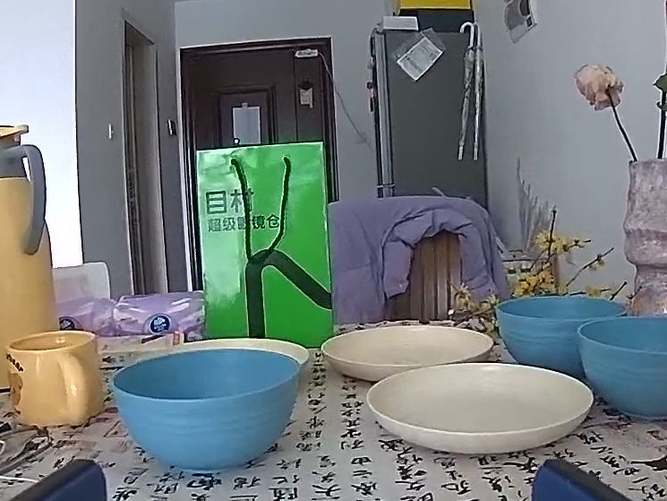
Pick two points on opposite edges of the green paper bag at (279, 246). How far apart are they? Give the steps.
Actual size ≈ 16.5 cm
Edges: (201, 250), (328, 244)
Size in the image = √((328 − 201)² + (250 − 244)²) = 127 px
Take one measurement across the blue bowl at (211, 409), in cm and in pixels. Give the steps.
Actual size ≈ 12.5 cm
Edges: (118, 410), (292, 410)
Size in the image = 292 − 118 = 174 px
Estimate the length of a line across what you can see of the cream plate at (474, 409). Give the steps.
Actual size ≈ 18.8 cm
Edges: (369, 409), (589, 409)
Size in the image = 589 − 369 = 220 px
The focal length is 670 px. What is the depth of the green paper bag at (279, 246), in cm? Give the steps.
Depth = focal length × actual size ÷ size in the image = 670 × 16.5 ÷ 127 = 87.0 cm
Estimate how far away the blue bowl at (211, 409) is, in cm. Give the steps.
Depth = focal length × actual size ÷ size in the image = 670 × 12.5 ÷ 174 = 48.1 cm
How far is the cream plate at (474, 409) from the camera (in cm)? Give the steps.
Depth = focal length × actual size ÷ size in the image = 670 × 18.8 ÷ 220 = 57.3 cm
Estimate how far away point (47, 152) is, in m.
2.852
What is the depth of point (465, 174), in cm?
334.5
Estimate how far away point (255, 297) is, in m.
0.869
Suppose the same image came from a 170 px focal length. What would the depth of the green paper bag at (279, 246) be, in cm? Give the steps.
Depth = focal length × actual size ÷ size in the image = 170 × 16.5 ÷ 127 = 22.1 cm
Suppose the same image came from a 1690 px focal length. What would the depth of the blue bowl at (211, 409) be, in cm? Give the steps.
Depth = focal length × actual size ÷ size in the image = 1690 × 12.5 ÷ 174 = 121.4 cm
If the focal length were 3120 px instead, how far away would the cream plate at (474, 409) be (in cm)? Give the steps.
Depth = focal length × actual size ÷ size in the image = 3120 × 18.8 ÷ 220 = 266.6 cm
